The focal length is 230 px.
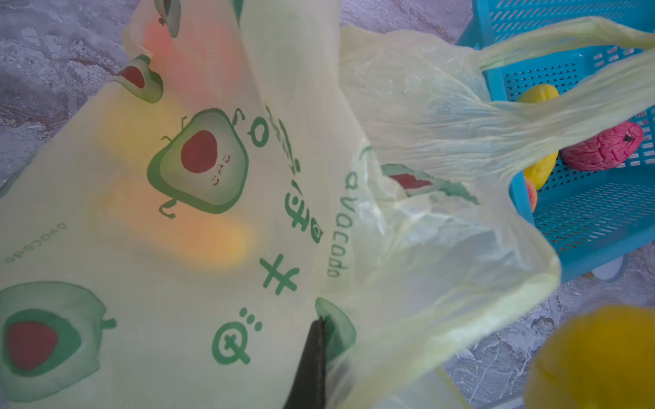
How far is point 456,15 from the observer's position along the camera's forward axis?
31.6 cm

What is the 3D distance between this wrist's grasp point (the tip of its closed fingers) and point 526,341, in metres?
0.390

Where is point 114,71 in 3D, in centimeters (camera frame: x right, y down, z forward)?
(-20.3, -11.7, 22.1)

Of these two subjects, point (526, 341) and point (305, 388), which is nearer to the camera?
point (305, 388)

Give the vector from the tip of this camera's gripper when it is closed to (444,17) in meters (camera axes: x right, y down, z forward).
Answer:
(0.163, -0.283, 0.218)

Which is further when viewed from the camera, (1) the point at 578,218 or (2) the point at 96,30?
(1) the point at 578,218

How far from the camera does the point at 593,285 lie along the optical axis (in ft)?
1.174

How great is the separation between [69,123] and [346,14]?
0.989ft

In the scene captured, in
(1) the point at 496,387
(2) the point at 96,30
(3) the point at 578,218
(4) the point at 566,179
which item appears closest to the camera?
(2) the point at 96,30

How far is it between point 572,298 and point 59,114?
66.6 centimetres

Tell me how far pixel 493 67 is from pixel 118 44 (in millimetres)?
343

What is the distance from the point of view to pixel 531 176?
0.904ft

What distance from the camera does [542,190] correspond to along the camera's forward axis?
0.338 m

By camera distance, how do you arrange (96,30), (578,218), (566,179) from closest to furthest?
(96,30) → (578,218) → (566,179)

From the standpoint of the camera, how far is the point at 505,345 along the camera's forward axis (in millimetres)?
316

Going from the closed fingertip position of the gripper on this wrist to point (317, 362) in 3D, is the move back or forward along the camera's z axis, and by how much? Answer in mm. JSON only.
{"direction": "back", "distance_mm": 25}

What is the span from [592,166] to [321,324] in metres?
0.452

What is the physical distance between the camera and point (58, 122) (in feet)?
0.687

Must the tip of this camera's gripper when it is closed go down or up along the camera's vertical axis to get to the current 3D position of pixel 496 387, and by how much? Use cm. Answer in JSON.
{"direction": "down", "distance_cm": 18.6}

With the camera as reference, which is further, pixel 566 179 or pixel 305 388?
pixel 566 179

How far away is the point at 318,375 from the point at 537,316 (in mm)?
421

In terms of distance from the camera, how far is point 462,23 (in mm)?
318

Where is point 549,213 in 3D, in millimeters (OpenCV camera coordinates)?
(306, 17, 313)

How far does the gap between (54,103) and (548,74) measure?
60.7 cm

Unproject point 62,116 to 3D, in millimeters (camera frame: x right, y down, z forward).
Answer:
(-240, -72, 210)

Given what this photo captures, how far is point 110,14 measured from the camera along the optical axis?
0.727 feet

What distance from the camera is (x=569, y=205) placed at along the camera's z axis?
1.063 feet
